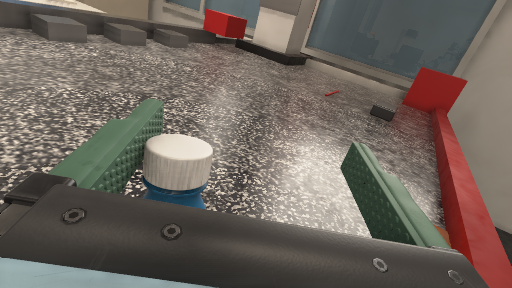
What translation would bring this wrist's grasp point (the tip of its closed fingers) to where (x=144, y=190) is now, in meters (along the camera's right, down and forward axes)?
(-0.157, 0.069, 0.205)

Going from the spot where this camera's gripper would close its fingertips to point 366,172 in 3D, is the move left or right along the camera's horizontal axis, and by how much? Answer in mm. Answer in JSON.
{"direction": "right", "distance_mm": 55}

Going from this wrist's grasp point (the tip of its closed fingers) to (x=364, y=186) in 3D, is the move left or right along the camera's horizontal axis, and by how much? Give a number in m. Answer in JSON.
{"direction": "right", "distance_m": 0.054}

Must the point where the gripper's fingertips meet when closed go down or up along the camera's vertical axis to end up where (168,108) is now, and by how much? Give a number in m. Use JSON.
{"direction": "up", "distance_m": 0.082}

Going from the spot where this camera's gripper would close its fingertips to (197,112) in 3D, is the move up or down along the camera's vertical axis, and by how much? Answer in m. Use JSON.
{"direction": "up", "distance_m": 0.075}

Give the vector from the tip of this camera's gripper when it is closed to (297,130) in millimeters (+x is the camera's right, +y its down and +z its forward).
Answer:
(113, -33, 557)

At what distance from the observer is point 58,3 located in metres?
1.970

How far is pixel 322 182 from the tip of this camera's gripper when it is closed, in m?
0.376

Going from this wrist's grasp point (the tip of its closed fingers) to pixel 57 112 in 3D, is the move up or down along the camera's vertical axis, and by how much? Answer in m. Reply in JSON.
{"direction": "up", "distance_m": 0.054}

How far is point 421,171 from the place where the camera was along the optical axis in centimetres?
67.5

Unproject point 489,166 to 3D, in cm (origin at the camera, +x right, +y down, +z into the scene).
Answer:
(188.9, 18.2, 207.3)

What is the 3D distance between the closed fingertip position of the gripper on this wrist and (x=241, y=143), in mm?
405

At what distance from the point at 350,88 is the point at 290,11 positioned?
2.115ft

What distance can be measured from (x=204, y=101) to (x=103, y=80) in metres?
0.264

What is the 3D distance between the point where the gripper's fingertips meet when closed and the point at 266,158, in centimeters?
37.5

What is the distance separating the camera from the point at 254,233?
6.2 cm

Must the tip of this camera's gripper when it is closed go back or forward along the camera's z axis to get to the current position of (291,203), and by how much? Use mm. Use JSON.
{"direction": "forward", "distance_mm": 262}

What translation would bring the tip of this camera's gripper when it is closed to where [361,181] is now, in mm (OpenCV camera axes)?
(54, 24, -18)

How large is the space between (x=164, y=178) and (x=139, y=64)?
0.897m

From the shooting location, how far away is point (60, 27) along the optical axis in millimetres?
867
